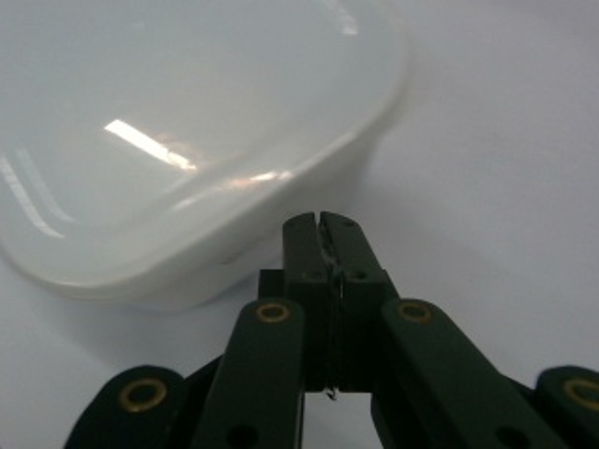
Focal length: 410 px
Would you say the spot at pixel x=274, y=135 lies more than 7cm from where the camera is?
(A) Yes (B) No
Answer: (A)
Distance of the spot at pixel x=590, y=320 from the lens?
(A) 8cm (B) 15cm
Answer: (B)
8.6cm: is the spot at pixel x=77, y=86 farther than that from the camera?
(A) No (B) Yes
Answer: (B)
